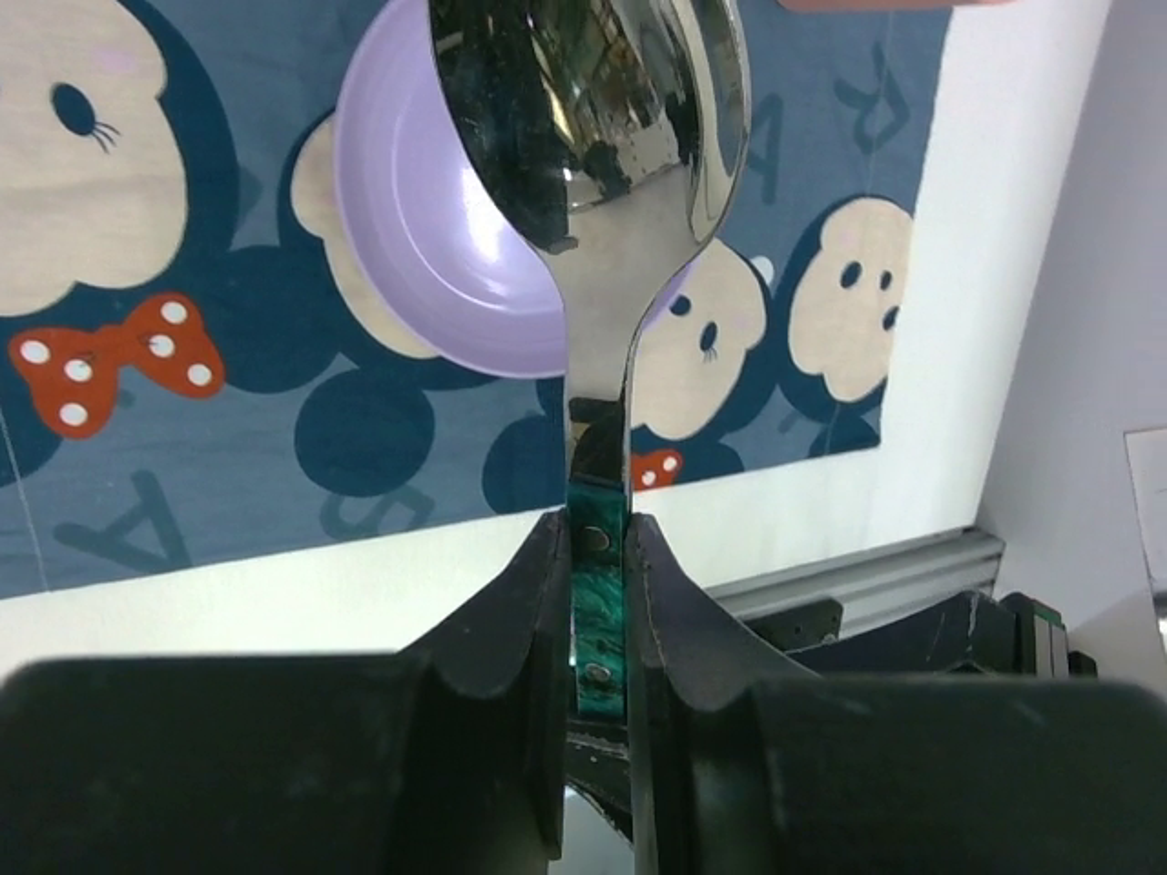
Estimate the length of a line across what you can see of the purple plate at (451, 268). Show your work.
True size ≈ 15.9 cm
Opposite edges: (356, 53), (503, 377)
Size in pixels = √((503 - 356)² + (377 - 53)²) = 356 px
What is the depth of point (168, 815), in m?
0.03
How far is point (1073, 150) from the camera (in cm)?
55.1
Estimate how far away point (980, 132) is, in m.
0.49
